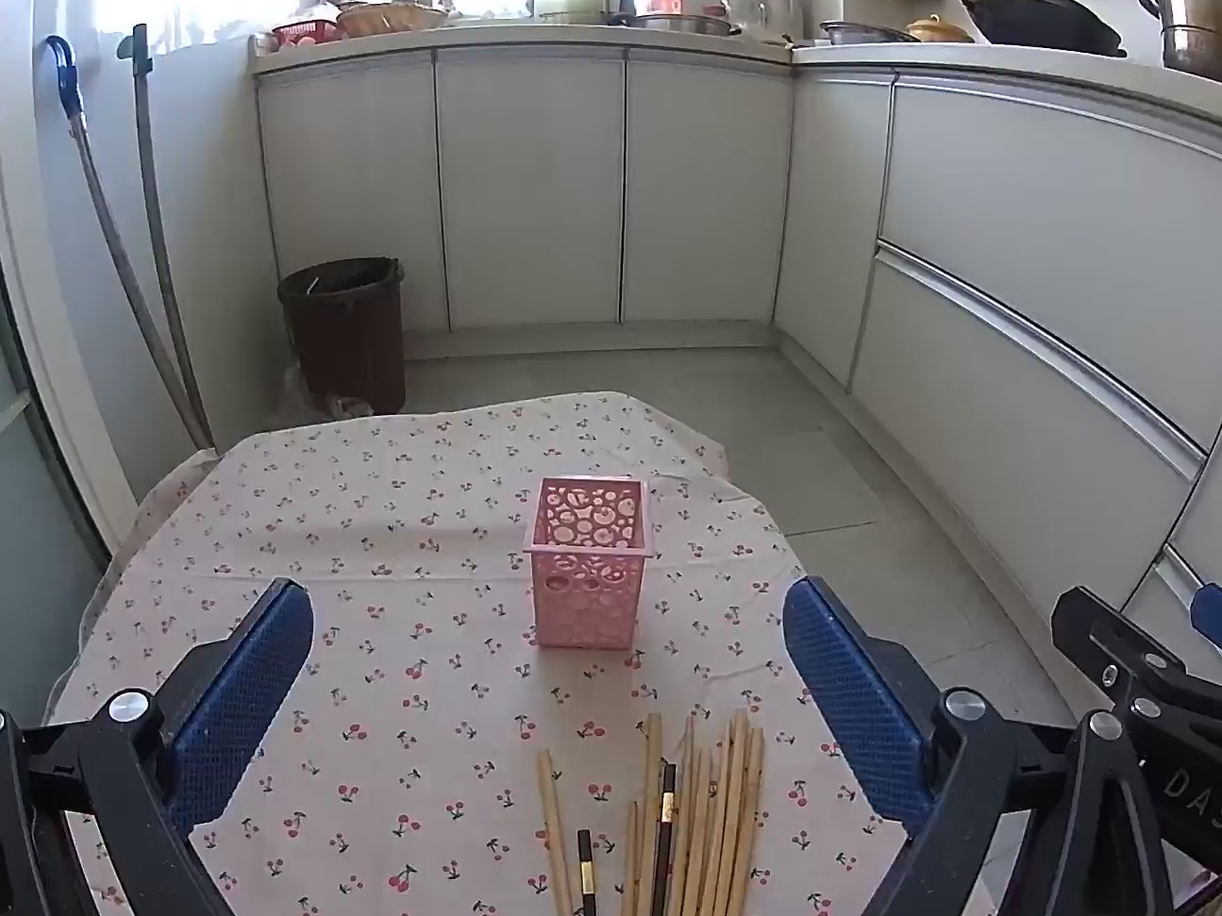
Q1. Pushed sideways the short way to the frame's border, which border does the cherry-print cloth @ x=380, y=857 hit, right or left?
A) left
B) right
A1. A

Q2. If the pink perforated holder @ x=611, y=555 and the dark bin @ x=343, y=320 were moved into a crowded drawer, which would need the larger clear patch, the pink perforated holder @ x=611, y=555 or the dark bin @ x=343, y=320?
A) the dark bin
B) the pink perforated holder
A2. A

